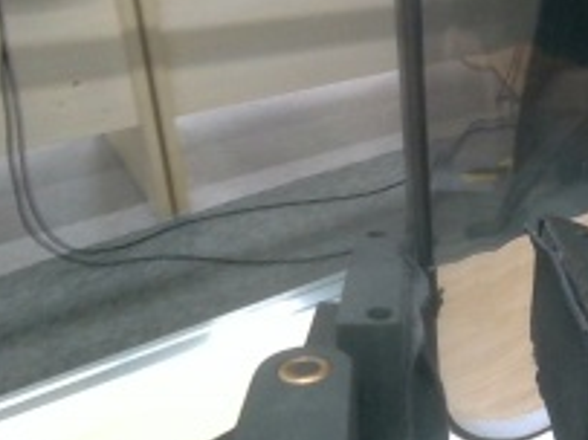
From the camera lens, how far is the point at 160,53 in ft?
4.146

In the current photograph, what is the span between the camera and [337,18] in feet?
4.500

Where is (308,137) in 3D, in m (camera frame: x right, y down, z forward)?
(0.046, -0.225, 1.740)

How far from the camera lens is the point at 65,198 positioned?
5.016ft

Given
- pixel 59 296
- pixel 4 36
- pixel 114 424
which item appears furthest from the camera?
pixel 59 296

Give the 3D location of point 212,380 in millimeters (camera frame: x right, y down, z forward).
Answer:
(-33, 67, 273)

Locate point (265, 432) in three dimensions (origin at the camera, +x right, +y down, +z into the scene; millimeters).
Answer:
(-3, 21, 62)

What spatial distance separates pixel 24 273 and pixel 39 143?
26.8 centimetres

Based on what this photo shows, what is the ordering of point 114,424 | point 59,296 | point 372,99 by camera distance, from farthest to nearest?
point 372,99 → point 59,296 → point 114,424

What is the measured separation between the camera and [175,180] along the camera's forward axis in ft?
4.658

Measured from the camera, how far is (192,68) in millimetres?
1306

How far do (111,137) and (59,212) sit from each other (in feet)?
0.814

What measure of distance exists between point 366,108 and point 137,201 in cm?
71.9

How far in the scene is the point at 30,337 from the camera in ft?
3.936

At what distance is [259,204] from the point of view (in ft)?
4.918

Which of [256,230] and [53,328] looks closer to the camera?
[53,328]

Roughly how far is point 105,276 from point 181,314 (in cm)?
19.1

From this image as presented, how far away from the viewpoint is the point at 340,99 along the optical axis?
189.0 cm

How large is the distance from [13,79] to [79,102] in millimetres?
111

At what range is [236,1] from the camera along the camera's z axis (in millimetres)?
1264

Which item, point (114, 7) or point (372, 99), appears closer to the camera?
point (114, 7)

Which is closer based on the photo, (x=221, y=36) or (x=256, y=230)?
(x=221, y=36)
